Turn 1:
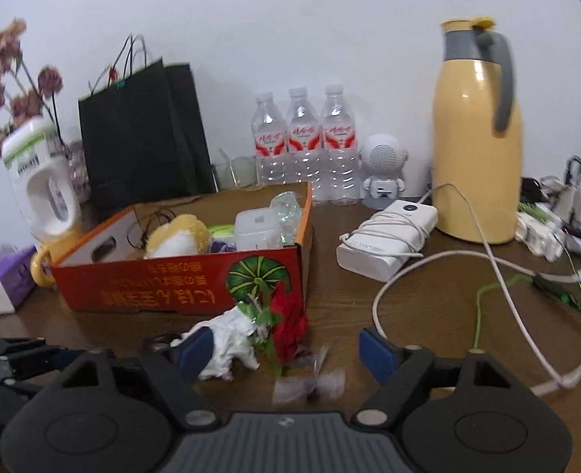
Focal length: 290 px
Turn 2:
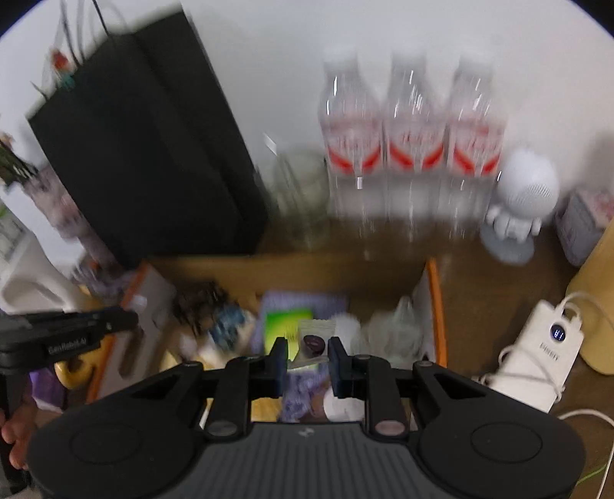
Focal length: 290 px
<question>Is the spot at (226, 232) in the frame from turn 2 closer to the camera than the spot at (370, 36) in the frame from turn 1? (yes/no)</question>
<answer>yes</answer>
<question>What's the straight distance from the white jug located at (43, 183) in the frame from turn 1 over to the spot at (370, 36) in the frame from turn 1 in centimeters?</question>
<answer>64.2 centimeters</answer>
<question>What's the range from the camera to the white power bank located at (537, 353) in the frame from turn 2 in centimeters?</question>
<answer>18.9 centimeters</answer>
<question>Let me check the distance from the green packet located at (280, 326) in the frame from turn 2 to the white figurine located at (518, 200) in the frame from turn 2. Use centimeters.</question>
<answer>28.7 centimeters</answer>
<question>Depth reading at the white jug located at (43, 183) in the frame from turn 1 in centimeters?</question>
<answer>36.5 centimeters</answer>
